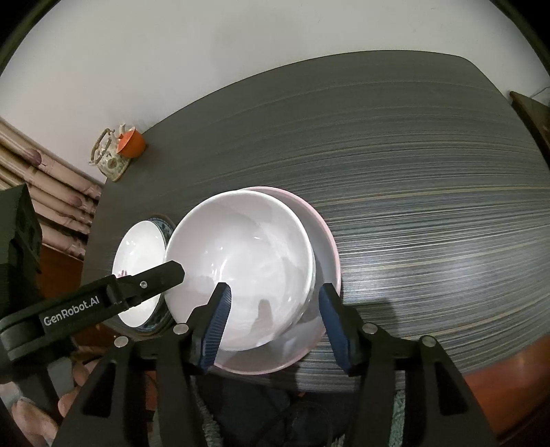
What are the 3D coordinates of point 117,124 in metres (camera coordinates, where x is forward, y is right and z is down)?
(0.508, -0.539, -0.375)

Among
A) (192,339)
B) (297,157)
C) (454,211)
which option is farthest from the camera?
(297,157)

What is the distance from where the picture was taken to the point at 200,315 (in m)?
0.086

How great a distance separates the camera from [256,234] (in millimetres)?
170

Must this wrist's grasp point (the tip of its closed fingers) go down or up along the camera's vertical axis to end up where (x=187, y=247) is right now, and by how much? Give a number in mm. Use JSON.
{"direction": "up", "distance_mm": 25}

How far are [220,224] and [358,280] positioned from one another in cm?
13.5

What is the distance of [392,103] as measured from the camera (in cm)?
24.6

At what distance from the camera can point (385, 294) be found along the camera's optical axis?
0.573ft

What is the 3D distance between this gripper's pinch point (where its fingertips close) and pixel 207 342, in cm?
6.2

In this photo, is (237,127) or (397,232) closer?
(397,232)

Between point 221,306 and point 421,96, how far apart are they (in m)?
0.394

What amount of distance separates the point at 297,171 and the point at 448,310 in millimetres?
236

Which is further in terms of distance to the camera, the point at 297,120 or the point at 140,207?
the point at 140,207

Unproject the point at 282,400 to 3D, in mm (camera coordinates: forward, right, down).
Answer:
(212, 9, 212)

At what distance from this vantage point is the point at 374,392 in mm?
45

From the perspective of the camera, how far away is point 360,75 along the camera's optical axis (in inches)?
11.50

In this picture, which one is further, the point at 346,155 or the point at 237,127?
the point at 237,127

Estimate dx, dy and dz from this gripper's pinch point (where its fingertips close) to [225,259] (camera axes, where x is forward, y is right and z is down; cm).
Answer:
(5.1, -4.4, -1.5)

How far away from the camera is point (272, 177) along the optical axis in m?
0.273

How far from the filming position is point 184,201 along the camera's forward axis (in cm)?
32.8

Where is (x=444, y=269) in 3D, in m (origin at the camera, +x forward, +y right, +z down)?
(0.160, 0.166, 0.034)

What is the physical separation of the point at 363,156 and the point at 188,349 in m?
0.259

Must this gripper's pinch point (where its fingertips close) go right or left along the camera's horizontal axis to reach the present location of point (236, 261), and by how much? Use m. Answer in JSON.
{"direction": "left", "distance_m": 0.034}

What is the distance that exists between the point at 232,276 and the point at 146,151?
0.523 m

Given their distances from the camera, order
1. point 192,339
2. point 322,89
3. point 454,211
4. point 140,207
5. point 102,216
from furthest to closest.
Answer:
point 102,216 > point 140,207 > point 322,89 > point 454,211 > point 192,339

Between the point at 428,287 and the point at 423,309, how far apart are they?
2.2cm

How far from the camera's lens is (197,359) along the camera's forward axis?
0.064 meters
